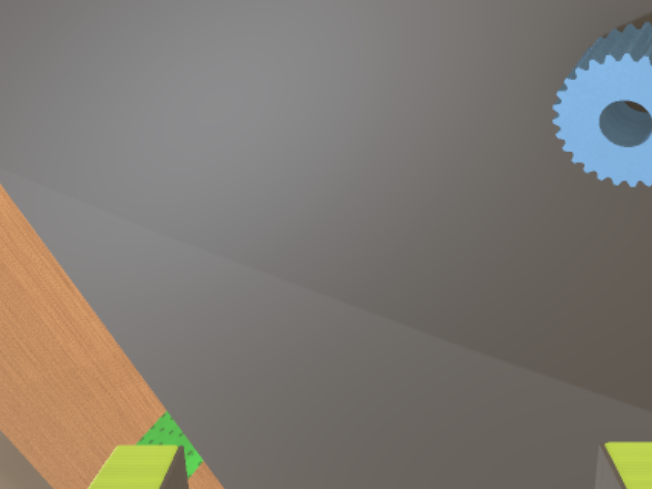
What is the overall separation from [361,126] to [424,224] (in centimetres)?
3.2

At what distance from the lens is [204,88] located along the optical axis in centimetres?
21.1

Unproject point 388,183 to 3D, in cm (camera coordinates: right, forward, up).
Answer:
(1.7, 19.2, 1.7)

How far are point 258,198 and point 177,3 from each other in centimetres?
6.4

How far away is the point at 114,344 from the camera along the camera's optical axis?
2.553 metres

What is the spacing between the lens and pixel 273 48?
0.186 meters

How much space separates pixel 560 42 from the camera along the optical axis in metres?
0.141

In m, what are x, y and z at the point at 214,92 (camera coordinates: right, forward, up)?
(-0.033, 0.210, 0.044)

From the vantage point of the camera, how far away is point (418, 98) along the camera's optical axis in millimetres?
169

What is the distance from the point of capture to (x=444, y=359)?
0.227 meters

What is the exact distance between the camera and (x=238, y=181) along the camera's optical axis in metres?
0.230

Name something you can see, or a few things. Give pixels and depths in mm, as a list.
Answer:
- gear (649, 82): 122 mm

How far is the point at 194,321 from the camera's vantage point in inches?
12.16
